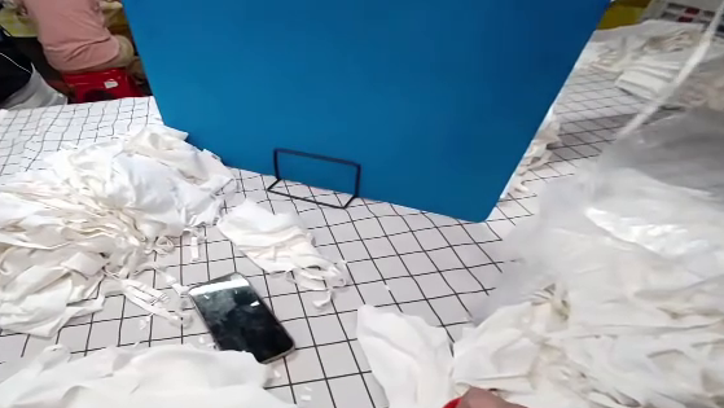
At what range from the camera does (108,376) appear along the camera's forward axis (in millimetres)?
374

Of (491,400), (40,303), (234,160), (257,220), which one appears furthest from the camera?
(234,160)

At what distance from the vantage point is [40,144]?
782 mm

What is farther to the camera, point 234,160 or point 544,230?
point 234,160

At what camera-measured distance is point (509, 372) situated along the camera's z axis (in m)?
0.416

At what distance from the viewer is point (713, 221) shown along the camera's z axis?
0.545 m

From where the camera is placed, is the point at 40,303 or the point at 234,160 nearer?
the point at 40,303

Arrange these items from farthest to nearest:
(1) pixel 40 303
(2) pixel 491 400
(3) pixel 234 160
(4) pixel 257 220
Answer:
(3) pixel 234 160 → (4) pixel 257 220 → (1) pixel 40 303 → (2) pixel 491 400

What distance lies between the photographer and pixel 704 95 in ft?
3.175

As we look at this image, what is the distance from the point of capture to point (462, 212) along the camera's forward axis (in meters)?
0.647

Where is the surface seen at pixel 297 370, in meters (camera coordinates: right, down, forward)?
(-0.071, 0.242, 0.422)

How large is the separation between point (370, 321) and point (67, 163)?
57.6 centimetres

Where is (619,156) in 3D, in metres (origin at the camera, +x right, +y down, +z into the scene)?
(0.404, -0.096, 0.774)

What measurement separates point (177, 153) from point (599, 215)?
63.6 cm

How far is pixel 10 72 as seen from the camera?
3.085 feet

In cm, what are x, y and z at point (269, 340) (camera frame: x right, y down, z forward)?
(-10.7, 20.8, 44.2)

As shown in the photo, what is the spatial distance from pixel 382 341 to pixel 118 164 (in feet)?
1.638

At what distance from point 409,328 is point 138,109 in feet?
2.944

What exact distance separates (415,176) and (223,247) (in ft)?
1.025

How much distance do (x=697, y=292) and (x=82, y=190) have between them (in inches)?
29.31

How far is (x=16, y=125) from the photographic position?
2.795ft

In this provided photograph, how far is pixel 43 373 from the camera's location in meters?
0.372
